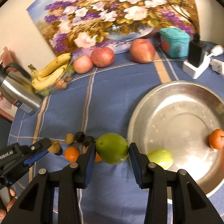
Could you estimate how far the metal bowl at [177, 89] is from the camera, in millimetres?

Looks like 188 millimetres.

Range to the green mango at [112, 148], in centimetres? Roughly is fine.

10 centimetres, roughly.

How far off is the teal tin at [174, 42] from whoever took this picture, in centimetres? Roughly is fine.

Its depth is about 21 centimetres.

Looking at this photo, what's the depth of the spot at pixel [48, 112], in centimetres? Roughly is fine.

Depth: 33 centimetres.

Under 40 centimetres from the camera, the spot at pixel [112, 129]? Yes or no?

yes

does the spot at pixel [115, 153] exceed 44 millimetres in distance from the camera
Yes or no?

yes

